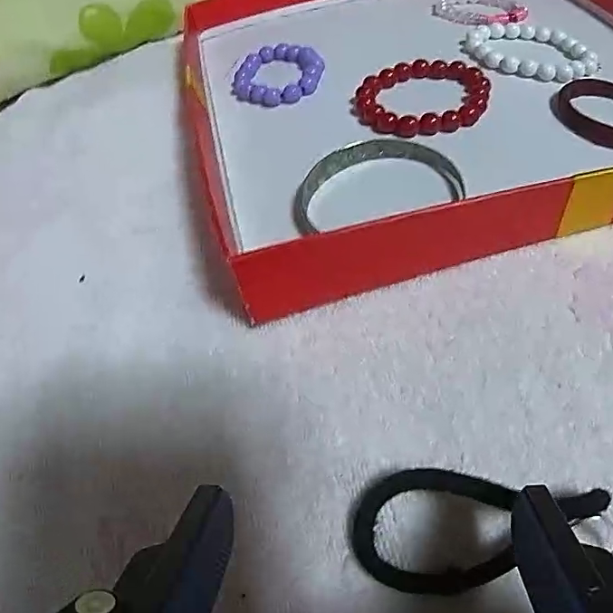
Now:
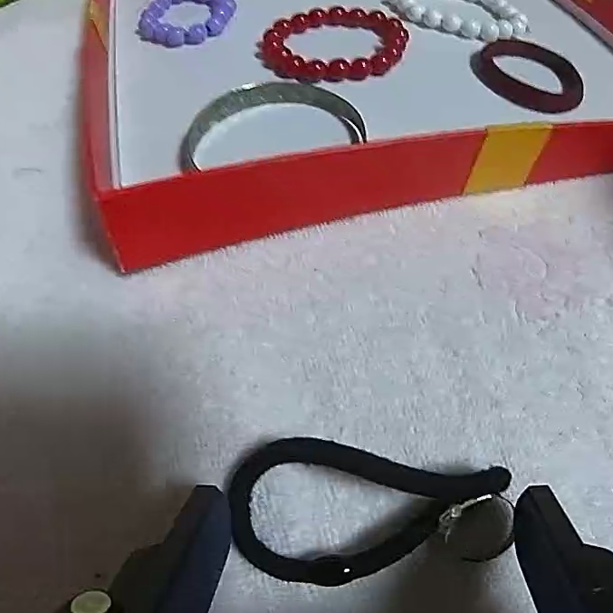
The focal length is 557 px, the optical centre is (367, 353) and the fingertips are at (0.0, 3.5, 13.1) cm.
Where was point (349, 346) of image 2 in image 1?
[465, 383]
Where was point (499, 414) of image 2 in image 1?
[600, 438]
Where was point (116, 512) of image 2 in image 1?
[253, 544]
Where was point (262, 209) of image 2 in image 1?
[378, 263]
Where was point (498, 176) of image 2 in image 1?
[586, 217]
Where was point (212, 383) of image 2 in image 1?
[343, 421]
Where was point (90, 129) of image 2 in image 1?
[209, 192]
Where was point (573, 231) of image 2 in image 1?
out of view
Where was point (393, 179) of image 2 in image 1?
[493, 229]
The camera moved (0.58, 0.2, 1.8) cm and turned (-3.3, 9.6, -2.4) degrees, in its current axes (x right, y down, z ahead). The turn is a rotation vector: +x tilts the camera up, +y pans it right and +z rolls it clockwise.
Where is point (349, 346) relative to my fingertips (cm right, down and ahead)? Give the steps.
In image 1: (465, 383)
Lens distortion: small
Without the rotation = (465, 383) rotated by (3.3, -9.6, 2.4) degrees = (370, 353)
Shift in x = 370 - 349 = 21 px
Pixels from centre = 370 - 367 = 3 px
Depth = (focal length · move right - pixels from centre · move ahead) / shift = (557 · 0.58 - 3 · 1.8) / 21 = (323.06 - 5.4) / 21 = 317.66 / 21 = 15.1 cm
Right of the camera = (x - centre x) · depth / focal length = (349 - 367) · 15.1 / 557 = -0.5 cm
Down from the camera = (y - centre y) · depth / focal length = (346 - 353) · 15.1 / 557 = -0.2 cm
From the fingertips = (right, down, depth) - fingertips = (-0.5, -0.2, 15.1) - (0.0, 3.5, 13.1) = (-0.5, -3.7, 2.0) cm
Between the fingers? no
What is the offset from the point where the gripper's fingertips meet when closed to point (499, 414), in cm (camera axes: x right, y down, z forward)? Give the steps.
In image 1: (600, 438)
Lens distortion: too large to triangulate
Estimated depth ≈ 14.4 cm
Right of the camera = (x - centre x) · depth / focal length = (499 - 367) · 14.4 / 557 = 3.4 cm
Down from the camera = (y - centre y) · depth / focal length = (414 - 353) · 14.4 / 557 = 1.6 cm
From the fingertips = (right, down, depth) - fingertips = (3.4, 1.6, 14.4) - (0.0, 3.5, 13.1) = (3.4, -1.9, 1.3) cm
Between the fingers? no
